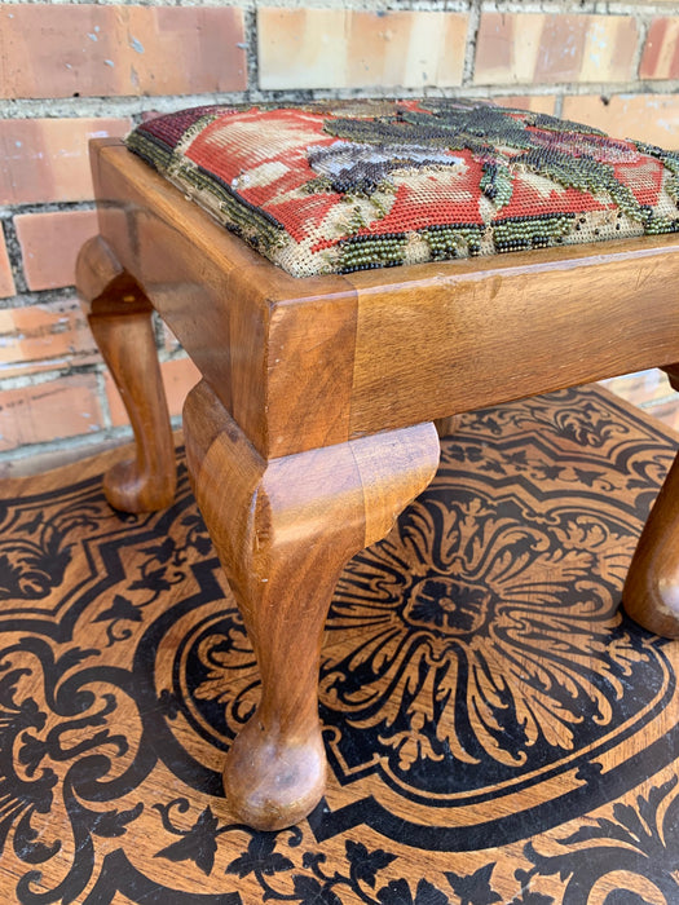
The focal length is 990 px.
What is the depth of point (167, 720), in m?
0.723
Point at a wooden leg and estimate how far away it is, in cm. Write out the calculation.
Location: (292, 579)
Opposite edges: (269, 828), (308, 451)
Span in the image = sqrt((308 - 269)^2 + (828 - 451)^2) = 379 px
Physical span ≈ 22.4 cm
Distance from the camera = focal length * physical span / span in the image = 990 * 22.4 / 379 = 58.5 cm
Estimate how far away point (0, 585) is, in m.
0.823
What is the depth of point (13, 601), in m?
0.810
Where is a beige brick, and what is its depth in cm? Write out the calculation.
Location: (358, 49)
Opposite edges: (260, 47), (462, 49)
Span in the image = sqrt((462 - 260)^2 + (49 - 47)^2) = 202 px
Physical span ≈ 19.6 cm
Distance from the camera = focal length * physical span / span in the image = 990 * 19.6 / 202 = 96.1 cm
